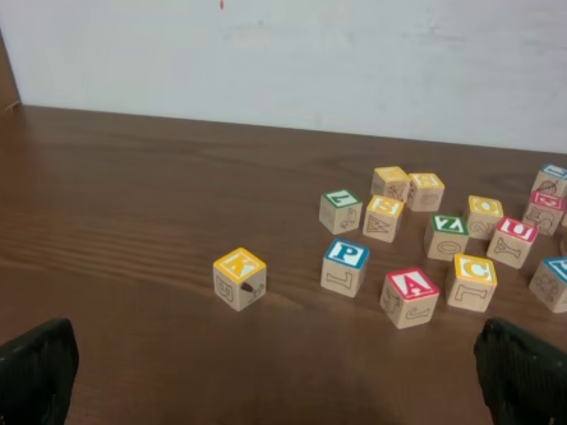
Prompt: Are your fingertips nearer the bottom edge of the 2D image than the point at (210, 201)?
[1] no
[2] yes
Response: [2] yes

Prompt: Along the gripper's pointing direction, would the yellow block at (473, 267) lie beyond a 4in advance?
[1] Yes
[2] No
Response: [1] Yes

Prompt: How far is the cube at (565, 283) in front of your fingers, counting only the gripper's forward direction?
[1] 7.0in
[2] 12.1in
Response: [1] 7.0in

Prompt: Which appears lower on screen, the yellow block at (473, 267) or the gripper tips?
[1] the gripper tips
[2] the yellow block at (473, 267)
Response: [1] the gripper tips

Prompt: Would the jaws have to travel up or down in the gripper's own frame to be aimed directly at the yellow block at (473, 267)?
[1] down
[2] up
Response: [1] down

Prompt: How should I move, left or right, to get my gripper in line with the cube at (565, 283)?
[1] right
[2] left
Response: [1] right

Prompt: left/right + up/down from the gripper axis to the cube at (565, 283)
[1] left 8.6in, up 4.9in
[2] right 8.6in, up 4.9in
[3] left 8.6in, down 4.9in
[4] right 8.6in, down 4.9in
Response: [4] right 8.6in, down 4.9in

